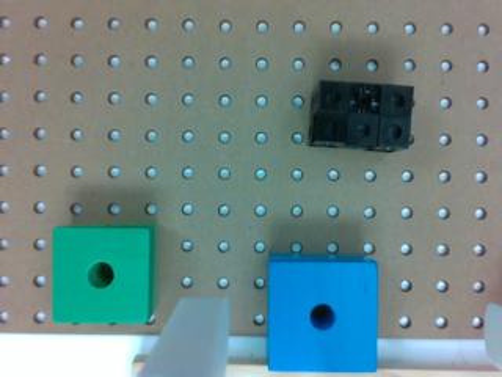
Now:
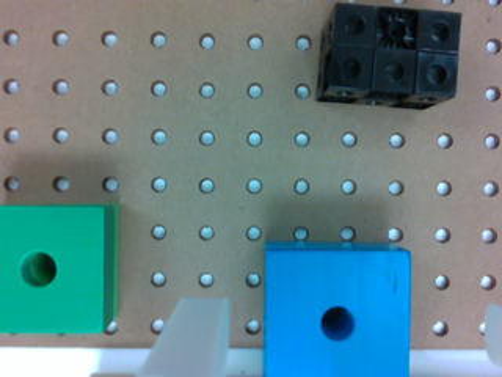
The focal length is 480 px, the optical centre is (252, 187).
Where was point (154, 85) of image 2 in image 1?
[184, 133]
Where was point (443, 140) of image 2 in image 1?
[406, 175]
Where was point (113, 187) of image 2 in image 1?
[153, 211]
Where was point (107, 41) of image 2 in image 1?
[149, 100]
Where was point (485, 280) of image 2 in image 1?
[440, 284]
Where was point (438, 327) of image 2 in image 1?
[403, 321]
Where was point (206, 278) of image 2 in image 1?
[223, 282]
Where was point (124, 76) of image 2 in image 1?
[162, 127]
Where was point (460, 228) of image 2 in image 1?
[419, 244]
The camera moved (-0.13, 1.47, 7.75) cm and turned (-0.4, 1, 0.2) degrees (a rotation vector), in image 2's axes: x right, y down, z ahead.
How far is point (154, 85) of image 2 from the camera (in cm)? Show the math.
Match in image 1: (184, 133)
Lens distortion: small
Corrected for the turn = (184, 133) rotated by (0.4, -1, -0.2) degrees = (175, 130)
Parallax in y = 130 - 85 = 45 px
Pixels from centre = 130 - 187 = -57 px
Depth = (focal length × move down - pixels from centre × move ahead) / parallax = (480 × 1.47 - (-57) × 7.75) / 45 = (705.6 - (-441.75)) / 45 = 1147.35 / 45 = 25.5 cm
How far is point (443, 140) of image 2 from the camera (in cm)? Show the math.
Match in image 1: (406, 175)
Lens distortion: small
Corrected for the turn = (406, 175) rotated by (0.4, -1, -0.2) degrees = (397, 171)
Parallax in x = 397 - 443 = -46 px
Pixels from centre = 397 - 252 = 145 px
Depth = (focal length × move right - pixels from centre × move ahead) / parallax = (480 × (-0.13) - 145 × 7.75) / (-46) = (-62.4 - 1123.75) / (-46) = -1186.15 / (-46) = 25.8 cm
